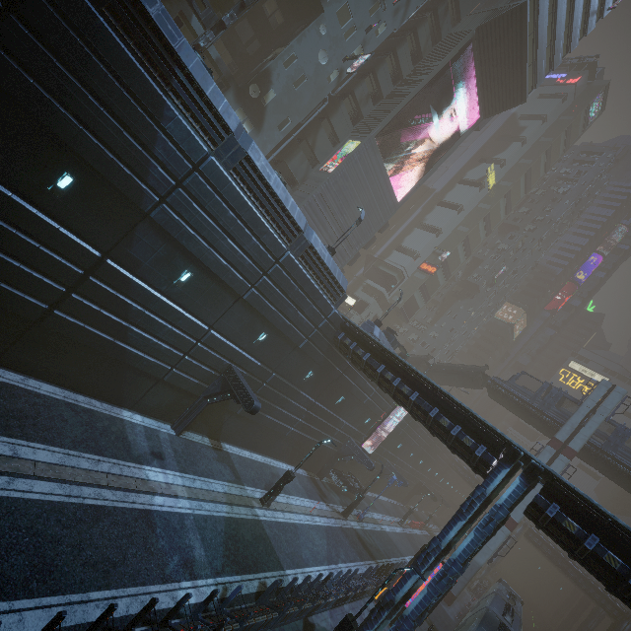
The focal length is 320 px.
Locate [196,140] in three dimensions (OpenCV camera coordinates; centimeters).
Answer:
(-471, -693, 1250)

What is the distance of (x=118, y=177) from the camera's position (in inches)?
460

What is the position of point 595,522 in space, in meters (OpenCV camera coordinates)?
(10.46, 7.70, 11.77)

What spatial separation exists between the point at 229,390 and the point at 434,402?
11274mm

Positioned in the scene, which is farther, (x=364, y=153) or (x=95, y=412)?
(x=364, y=153)

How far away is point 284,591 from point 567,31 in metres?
55.1

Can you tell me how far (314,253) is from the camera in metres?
19.2

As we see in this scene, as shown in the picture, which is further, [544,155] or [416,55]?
[544,155]

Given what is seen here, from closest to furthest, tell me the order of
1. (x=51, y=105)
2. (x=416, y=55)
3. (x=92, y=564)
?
(x=92, y=564) → (x=51, y=105) → (x=416, y=55)

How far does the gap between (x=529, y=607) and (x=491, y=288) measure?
7540 centimetres

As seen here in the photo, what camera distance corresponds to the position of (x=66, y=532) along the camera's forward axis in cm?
944

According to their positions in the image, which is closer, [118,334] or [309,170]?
[118,334]

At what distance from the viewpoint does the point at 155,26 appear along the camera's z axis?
35.1 ft

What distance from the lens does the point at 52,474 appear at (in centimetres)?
1053

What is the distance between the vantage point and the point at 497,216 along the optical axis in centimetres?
6053

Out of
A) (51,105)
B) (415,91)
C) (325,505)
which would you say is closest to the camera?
(51,105)

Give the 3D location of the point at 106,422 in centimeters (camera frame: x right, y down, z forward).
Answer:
(-962, 493, 1455)

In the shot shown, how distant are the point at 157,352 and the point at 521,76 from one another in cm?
4413

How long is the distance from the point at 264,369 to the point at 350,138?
2479 cm

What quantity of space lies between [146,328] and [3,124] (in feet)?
27.8

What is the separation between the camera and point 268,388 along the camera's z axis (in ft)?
70.7

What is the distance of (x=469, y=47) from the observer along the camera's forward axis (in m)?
51.5

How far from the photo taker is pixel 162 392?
679 inches
